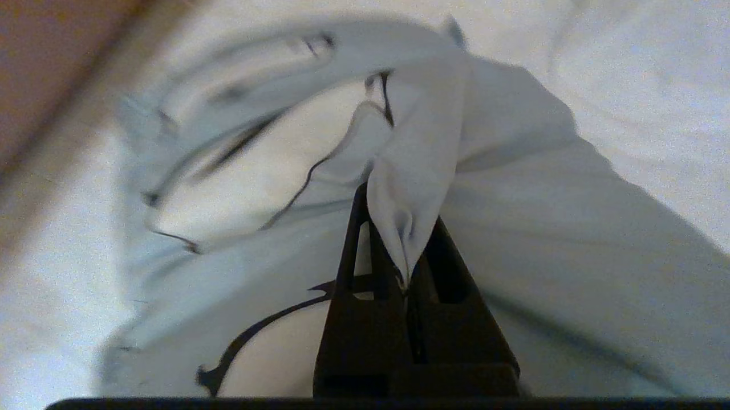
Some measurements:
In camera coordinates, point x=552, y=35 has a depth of 44.5cm.
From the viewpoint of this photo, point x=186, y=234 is 25.0cm away.
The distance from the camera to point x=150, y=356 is 21.4cm.
